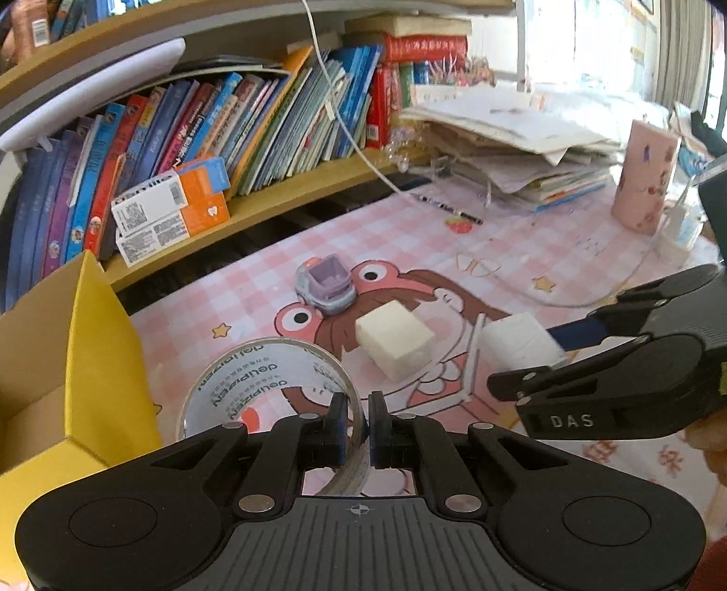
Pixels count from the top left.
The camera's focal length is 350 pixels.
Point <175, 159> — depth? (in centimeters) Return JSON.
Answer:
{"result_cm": 37.9}
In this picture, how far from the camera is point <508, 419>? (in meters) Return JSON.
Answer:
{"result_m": 0.229}
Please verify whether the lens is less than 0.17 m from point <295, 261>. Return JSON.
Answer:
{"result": false}
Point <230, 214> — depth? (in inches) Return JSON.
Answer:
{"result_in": 16.8}
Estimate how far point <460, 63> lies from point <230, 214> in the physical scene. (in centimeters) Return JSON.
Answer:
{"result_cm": 50.4}
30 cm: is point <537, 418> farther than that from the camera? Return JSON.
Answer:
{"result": false}
